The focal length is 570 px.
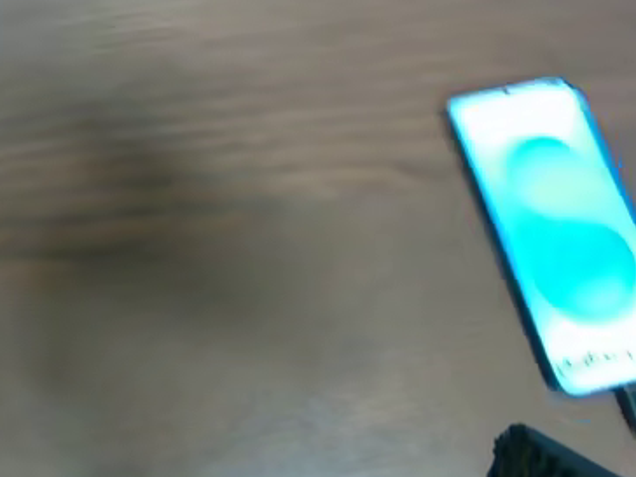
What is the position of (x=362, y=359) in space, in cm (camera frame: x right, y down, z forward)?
(2.0, 5.7, 27.1)

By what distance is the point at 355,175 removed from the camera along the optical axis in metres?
0.30

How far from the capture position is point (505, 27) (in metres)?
0.35

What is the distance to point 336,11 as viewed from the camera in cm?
33.3

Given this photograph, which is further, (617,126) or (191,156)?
(617,126)

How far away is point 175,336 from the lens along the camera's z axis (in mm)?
255

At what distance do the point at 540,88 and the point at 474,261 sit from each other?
106mm

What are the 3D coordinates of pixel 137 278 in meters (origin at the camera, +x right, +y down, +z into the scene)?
(-0.086, 0.019, 0.259)

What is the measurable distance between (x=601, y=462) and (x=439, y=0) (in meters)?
0.26

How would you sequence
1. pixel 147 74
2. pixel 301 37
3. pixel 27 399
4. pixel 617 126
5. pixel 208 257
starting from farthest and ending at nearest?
pixel 617 126
pixel 301 37
pixel 147 74
pixel 208 257
pixel 27 399

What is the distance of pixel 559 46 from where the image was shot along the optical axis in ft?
1.17

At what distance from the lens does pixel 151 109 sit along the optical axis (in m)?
0.29

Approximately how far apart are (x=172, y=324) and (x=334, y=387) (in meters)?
0.08

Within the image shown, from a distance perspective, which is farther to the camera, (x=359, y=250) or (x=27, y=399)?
(x=359, y=250)

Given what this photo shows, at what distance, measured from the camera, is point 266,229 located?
281 mm

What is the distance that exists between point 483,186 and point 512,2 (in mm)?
130

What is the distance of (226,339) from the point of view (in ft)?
0.85

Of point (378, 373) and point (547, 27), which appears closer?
point (378, 373)

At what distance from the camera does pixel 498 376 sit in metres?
0.28

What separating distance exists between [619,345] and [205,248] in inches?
8.05

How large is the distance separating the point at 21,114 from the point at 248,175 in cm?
12.1

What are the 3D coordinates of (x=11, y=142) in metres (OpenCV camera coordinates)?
(-0.154, -0.049, 0.267)

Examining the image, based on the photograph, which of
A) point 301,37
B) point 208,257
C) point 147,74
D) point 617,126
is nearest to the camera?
point 208,257
